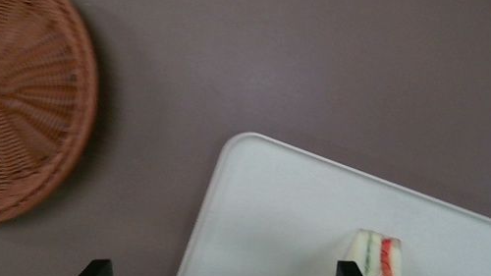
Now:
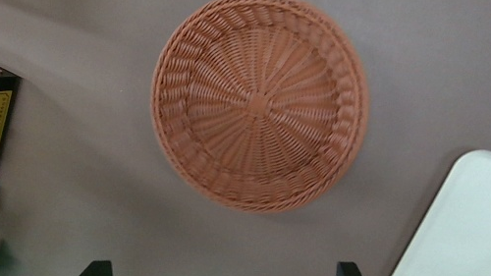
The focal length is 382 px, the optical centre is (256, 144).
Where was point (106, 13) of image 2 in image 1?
out of view
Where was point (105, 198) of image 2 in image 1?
out of view
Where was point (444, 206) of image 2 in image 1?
[221, 207]
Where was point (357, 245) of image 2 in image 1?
[125, 268]
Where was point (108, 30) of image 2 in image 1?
out of view
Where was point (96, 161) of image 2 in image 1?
out of view
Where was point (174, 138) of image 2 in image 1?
out of view
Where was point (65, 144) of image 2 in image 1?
out of view
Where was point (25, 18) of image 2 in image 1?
out of view
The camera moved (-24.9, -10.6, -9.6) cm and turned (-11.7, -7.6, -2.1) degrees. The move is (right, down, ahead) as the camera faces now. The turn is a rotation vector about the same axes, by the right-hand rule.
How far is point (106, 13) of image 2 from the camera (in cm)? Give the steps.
In image 1: out of view, so can't triangulate
Depth by eye ≈ 57.3 cm
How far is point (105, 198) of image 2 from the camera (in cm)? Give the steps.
In image 1: out of view, so can't triangulate
Depth by eye ≈ 63.7 cm
